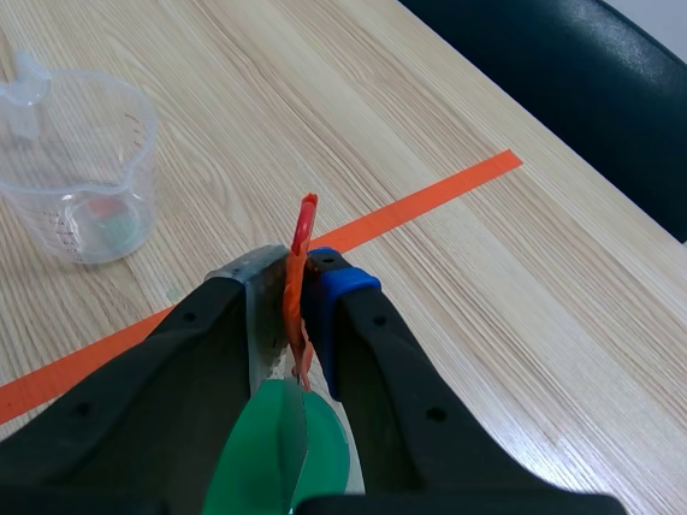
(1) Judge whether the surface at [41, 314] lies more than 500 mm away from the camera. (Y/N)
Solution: N
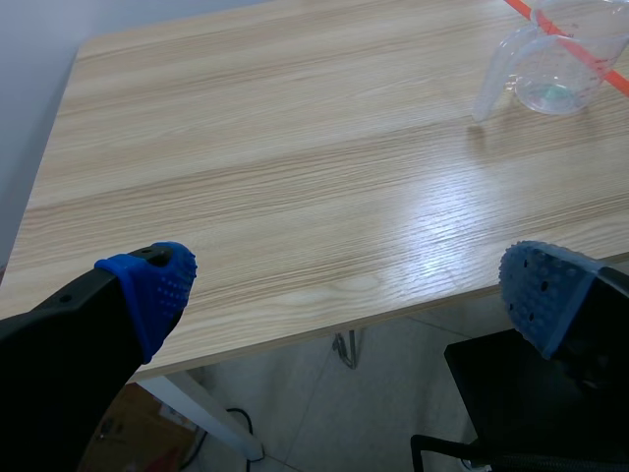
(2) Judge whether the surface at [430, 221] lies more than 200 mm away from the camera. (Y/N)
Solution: Y
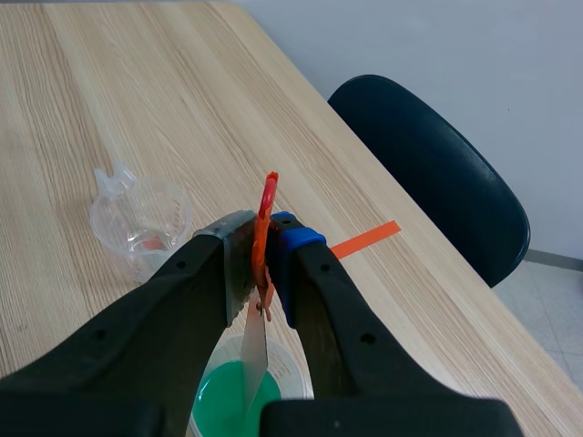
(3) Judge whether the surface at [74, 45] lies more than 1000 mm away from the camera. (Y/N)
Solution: N
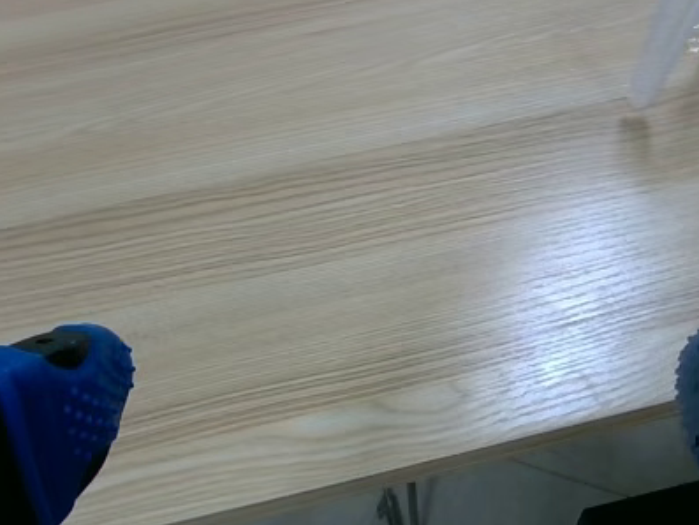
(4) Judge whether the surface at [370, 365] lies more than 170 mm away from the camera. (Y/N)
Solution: Y
